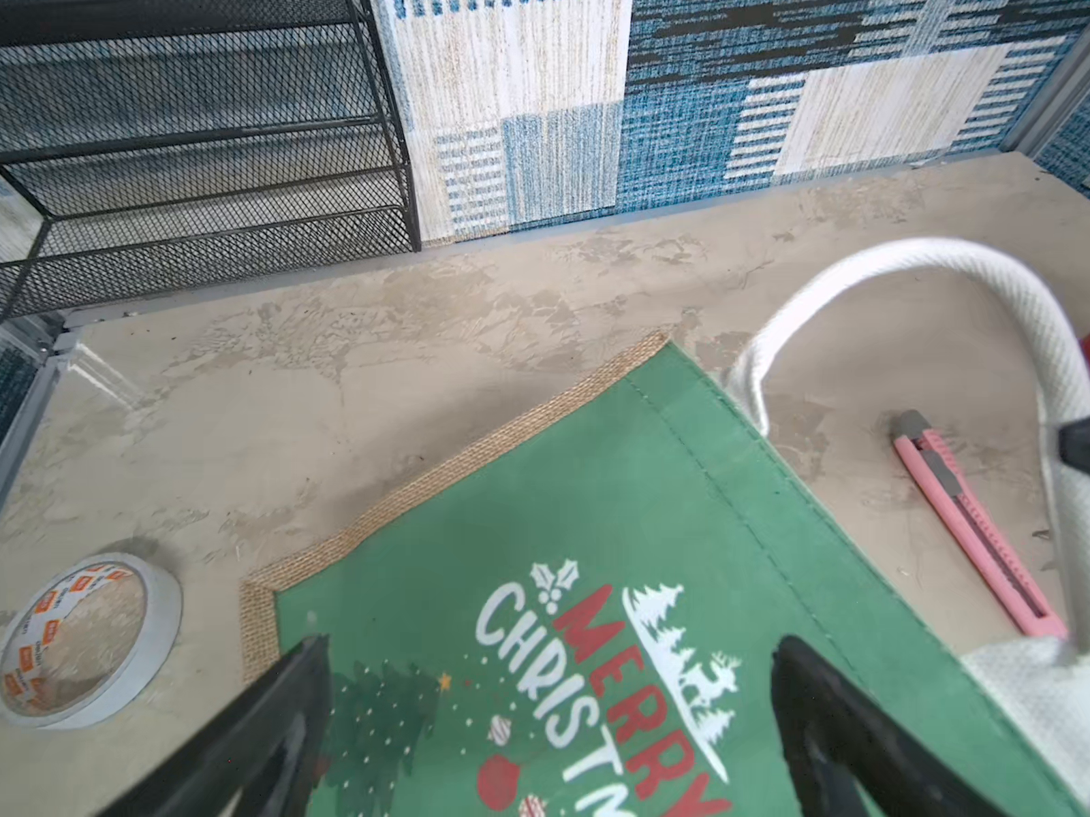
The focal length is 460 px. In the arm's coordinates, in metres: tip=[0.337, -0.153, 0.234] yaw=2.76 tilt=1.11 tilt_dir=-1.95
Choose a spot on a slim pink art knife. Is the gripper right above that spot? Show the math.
Slim pink art knife: at (975, 523)
Where the gripper would land: (554, 704)
Offset right in the picture ≈ 0.297 m
Offset up in the picture ≈ 0.106 m
Picture right, in the arm's axes = (cos(yaw), sin(yaw)) = (cos(2.76), sin(2.76)) = (-0.928, 0.372)
Picture up, in the arm's axes = (-sin(yaw), cos(yaw)) = (-0.372, -0.928)
Move = offset right * picture right + offset up * picture up = 0.297 * (-0.928, 0.372) + 0.106 * (-0.372, -0.928) = (-0.315, 0.012) m
New position = tip + move = (0.337, -0.153) + (-0.315, 0.012) = (0.022, -0.141) m
Length of the move = sqrt((-0.315)^2 + 0.012^2) = 0.315 m
Lined up (within 0.02 m)? 0.315 >= 0.02, so no
